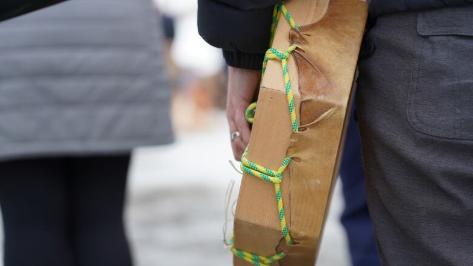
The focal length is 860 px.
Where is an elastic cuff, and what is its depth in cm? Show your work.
Location: (244, 59)
Edges: (223, 56), (262, 62)
Span in pixels = √((262 − 223)² + (62 − 56)²) = 39 px
Real span ≈ 6.5 cm
Distance from the camera = focal length × real span ÷ span in pixels = 860 × 6.5 ÷ 39 = 143.3 cm
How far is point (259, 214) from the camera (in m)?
1.32
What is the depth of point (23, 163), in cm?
179.1
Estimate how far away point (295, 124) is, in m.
1.31
